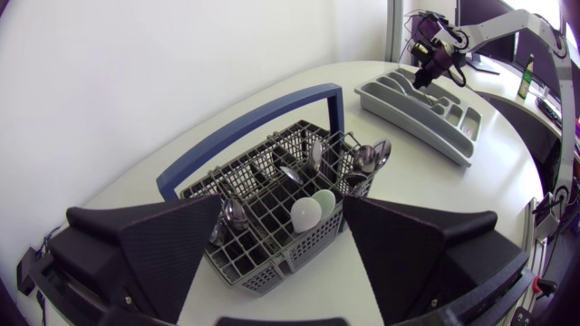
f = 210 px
Give me the difference in range between the point at (229, 85) and the point at (180, 23), the first being farther.
It's 195 mm farther away.

Depth-wise, how much farther is the point at (129, 40) than the point at (302, 306)?
I'd say 126 mm.

How much farther from the camera is the point at (418, 76) than the point at (420, 273)?
Looks like 378 mm.

The point at (229, 85) from the point at (180, 23), distance?
Close to 253 mm.

Can you tell how far the point at (110, 153) is from the camera?
Somewhere near 427 mm.

If you measured straight from the point at (420, 273) to the point at (110, 153) with a ruler, what would you get?
Estimated: 648 mm.

